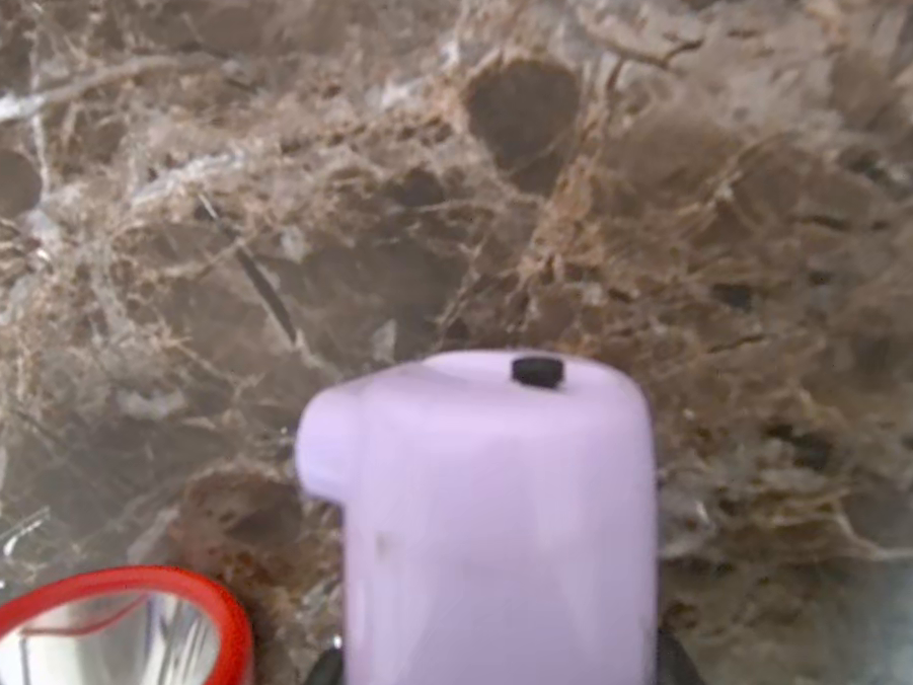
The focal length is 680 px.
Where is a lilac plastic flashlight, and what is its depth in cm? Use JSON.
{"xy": [520, 611], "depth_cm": 6.6}
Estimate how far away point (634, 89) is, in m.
0.09
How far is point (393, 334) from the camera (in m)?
0.10
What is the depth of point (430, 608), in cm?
6.8
